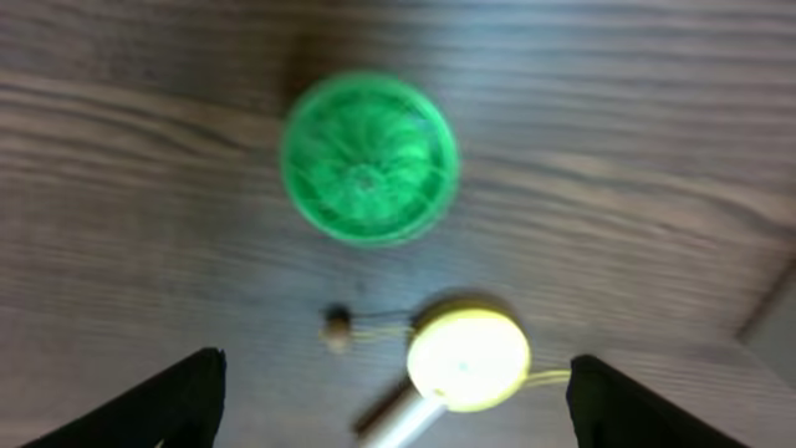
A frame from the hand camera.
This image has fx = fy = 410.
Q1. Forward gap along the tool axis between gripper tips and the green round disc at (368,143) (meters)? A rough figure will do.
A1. 0.04

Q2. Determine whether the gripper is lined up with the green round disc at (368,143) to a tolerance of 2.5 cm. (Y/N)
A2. N

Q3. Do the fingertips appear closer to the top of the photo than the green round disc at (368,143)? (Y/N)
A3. N

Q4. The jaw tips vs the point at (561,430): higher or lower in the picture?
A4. higher

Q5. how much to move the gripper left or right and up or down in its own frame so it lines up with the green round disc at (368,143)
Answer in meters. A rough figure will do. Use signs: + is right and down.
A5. -0.01, -0.04

